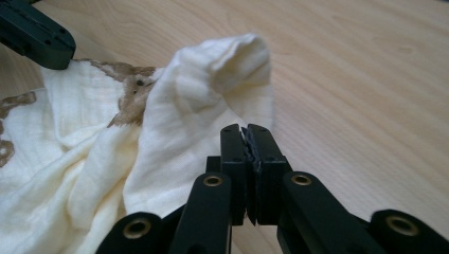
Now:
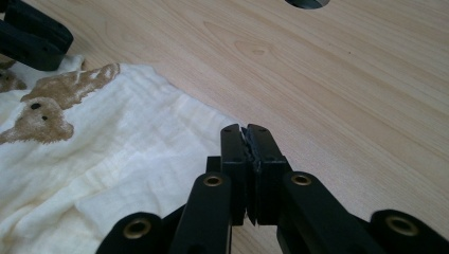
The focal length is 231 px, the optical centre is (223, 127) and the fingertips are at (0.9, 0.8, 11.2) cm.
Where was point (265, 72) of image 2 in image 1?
[418, 73]
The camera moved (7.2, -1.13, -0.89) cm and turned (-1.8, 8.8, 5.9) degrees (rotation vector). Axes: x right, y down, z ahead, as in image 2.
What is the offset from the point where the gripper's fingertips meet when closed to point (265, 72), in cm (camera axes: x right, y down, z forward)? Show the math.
Same point in image 1: (418, 73)
Lens distortion: small
Without the rotation = (418, 73) rotated by (1.8, -8.8, -5.9) degrees = (359, 55)
Parallax in x = 359 - 265 = 94 px
Pixels from centre = 359 - 223 = 136 px
Depth = (focal length * move right - pixels from centre * move ahead) / parallax = (231 * 7.2 - 136 * (-0.89)) / 94 = (1663.2 - (-121.04)) / 94 = 1784.24 / 94 = 19.0 cm
Right of the camera = (x - centre x) * depth / focal length = (265 - 223) * 19.0 / 231 = 3.5 cm
Down from the camera = (y - centre y) * depth / focal length = (72 - 127) * 19.0 / 231 = -4.5 cm
Offset = (right, down, depth) - fingertips = (3.5, -4.5, 19.0) - (0.9, 0.8, 11.2) = (2.6, -5.3, 7.8) cm
Would the fingertips close on that exact spot? no
